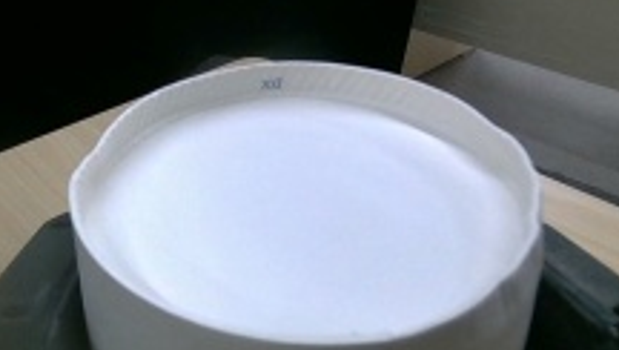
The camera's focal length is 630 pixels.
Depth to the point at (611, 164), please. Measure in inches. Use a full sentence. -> Looking through the camera, the point at (611, 164) is about 72.5 in away.
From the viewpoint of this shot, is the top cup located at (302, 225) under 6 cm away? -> no
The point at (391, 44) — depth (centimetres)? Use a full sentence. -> The range from the camera to the point at (391, 44) is 147.2 cm.
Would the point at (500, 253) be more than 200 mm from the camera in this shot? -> no
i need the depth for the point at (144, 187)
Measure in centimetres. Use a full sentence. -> The camera sees the point at (144, 187) at a depth of 7.7 cm.
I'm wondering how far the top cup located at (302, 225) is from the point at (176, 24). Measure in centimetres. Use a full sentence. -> Going straight from the point at (176, 24) to the top cup located at (302, 225) covers 94.9 cm.
